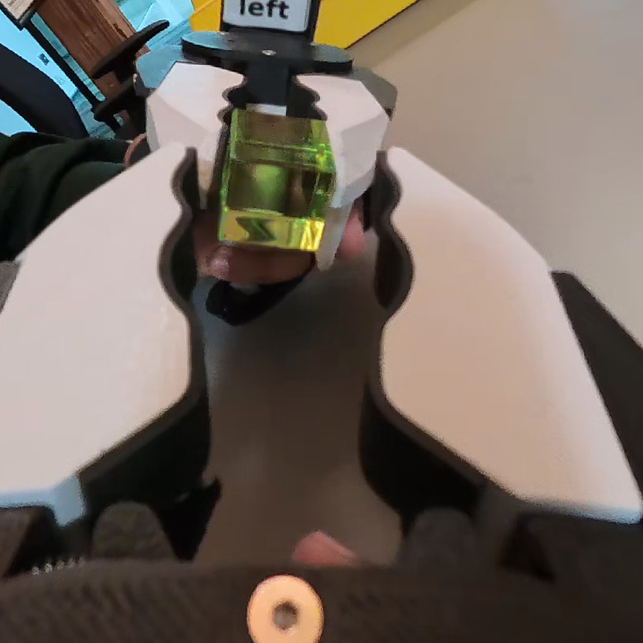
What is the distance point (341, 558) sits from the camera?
0.207 meters

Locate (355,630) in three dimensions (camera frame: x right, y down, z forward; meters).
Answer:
(0.002, 0.023, 0.057)

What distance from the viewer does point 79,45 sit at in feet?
5.519

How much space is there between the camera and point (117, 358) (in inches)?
3.13

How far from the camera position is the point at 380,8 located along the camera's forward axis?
0.499 m

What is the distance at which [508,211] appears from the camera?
0.271m

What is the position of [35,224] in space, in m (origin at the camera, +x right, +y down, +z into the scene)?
(-0.176, -0.063, 0.368)

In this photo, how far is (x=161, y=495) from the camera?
0.079m

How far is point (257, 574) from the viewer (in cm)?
6.0

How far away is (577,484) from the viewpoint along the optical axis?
0.072 meters

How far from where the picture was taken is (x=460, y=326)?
8.7 cm
